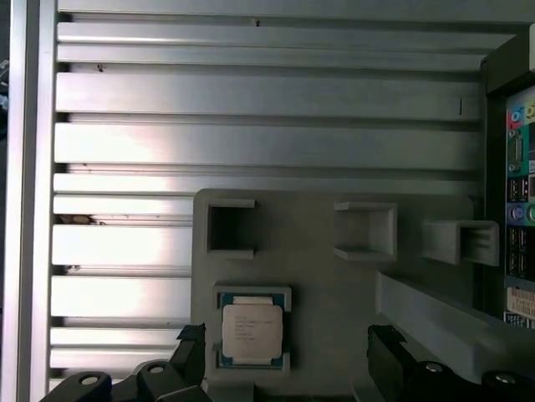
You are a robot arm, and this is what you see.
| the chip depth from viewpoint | 235 millimeters |
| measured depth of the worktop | 258 millimeters |
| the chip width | 44 millimeters |
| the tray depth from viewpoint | 252 millimeters |
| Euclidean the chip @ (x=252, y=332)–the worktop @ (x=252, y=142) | 141 millimeters |
